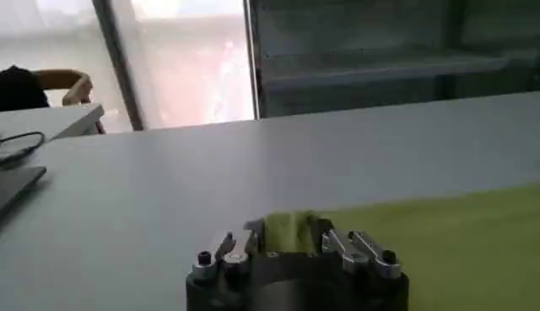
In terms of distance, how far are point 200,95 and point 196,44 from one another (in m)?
0.265

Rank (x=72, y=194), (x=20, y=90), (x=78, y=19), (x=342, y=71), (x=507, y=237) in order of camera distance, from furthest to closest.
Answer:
(x=78, y=19) → (x=20, y=90) → (x=342, y=71) → (x=72, y=194) → (x=507, y=237)

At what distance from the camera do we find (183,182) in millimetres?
298

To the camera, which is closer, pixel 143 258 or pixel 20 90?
pixel 143 258

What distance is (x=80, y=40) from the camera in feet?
4.603

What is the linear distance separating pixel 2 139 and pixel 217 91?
116.6cm

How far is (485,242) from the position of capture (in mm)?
195

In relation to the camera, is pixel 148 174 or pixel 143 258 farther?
pixel 148 174

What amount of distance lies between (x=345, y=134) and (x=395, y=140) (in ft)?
0.204

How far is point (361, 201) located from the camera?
248mm

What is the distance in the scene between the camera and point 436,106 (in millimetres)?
444

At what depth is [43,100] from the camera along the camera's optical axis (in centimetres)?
128.7

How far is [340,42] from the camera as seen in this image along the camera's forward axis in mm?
1274

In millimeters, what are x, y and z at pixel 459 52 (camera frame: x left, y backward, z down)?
(-770, -1128, -433)

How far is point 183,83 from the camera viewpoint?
1521 mm

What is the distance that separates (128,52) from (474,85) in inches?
66.00

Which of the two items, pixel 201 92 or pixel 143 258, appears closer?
pixel 143 258

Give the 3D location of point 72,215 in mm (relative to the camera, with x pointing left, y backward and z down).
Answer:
(187, -260, 53)

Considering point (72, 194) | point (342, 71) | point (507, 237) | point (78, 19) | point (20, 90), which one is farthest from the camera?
point (78, 19)

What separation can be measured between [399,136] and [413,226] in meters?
0.174

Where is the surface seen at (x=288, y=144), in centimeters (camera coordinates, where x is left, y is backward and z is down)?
(-2.3, -35.9, -1.8)

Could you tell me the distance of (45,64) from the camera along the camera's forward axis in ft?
4.745

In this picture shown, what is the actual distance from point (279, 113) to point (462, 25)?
91.5cm
